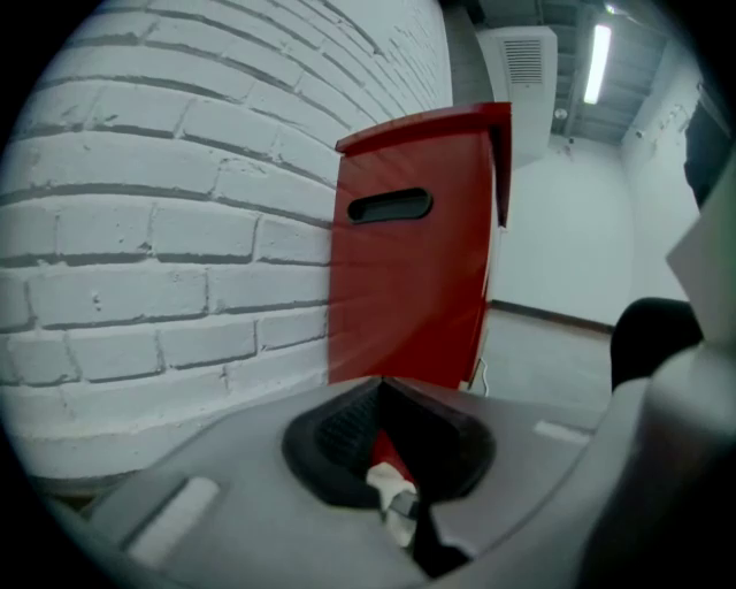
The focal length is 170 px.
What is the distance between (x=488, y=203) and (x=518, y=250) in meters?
3.139

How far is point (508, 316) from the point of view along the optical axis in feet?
6.878

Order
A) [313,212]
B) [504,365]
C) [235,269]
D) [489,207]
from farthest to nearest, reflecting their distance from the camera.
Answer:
1. [504,365]
2. [313,212]
3. [235,269]
4. [489,207]

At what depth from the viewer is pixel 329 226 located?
267mm

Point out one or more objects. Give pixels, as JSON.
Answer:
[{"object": "brick wall", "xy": [150, 229]}]

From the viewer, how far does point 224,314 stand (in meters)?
0.171

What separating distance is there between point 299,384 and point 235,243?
9.86 inches

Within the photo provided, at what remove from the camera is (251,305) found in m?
0.196

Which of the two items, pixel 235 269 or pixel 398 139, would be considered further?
pixel 235 269

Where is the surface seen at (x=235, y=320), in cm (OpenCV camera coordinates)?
(-17.3, 3.5, 18.2)

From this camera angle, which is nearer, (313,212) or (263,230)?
(263,230)

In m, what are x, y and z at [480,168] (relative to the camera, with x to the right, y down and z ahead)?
(0.082, -0.096, 0.104)

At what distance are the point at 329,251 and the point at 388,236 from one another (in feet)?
0.494

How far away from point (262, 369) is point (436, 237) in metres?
0.282

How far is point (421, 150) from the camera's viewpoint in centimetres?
12.8

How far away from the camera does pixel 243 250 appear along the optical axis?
6.91 inches

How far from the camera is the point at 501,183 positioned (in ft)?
0.559

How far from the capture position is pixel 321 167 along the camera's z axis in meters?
0.226
